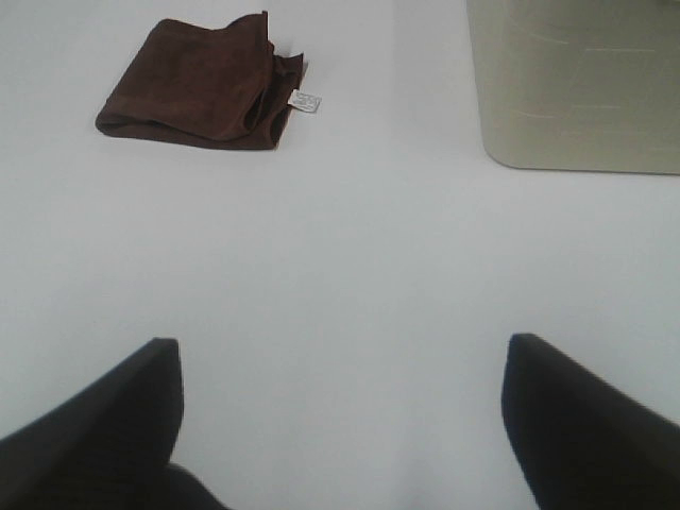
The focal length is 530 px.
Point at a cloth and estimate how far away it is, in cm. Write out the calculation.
Location: (202, 87)
Opposite edges: (129, 66), (297, 87)
Span in the image = √((297 - 129)² + (87 - 66)²) = 169 px
Real span ≈ 17.5 cm
Depth = focal length · real span / span in the image = 530 · 17.5 / 169 = 54.9 cm
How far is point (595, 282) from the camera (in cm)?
40.3
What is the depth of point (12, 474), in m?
0.068
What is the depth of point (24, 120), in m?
0.528
